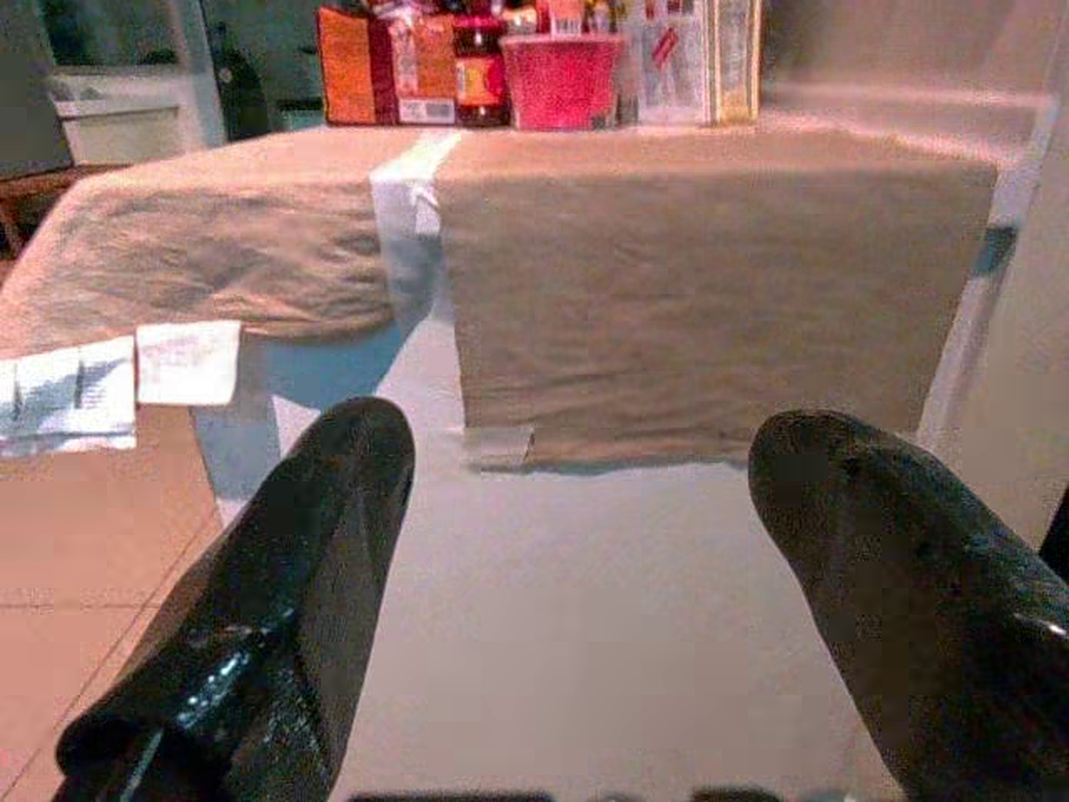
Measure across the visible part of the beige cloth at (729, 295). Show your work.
Physical size ≈ 29.6 cm
Edges: (455, 300), (959, 292)
Size in pixels = √((959 − 455)² + (300 − 292)²) = 504 px
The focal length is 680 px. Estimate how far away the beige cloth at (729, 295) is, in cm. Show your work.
Distance from the camera = focal length × physical size / size in pixels = 680 × 29.6 / 504 = 39.9 cm
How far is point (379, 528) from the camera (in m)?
0.087
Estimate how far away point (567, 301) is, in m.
0.400
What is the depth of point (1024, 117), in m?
0.407
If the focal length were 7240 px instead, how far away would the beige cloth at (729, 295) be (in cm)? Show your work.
Distance from the camera = focal length × physical size / size in pixels = 7240 × 29.6 / 504 = 425.2 cm
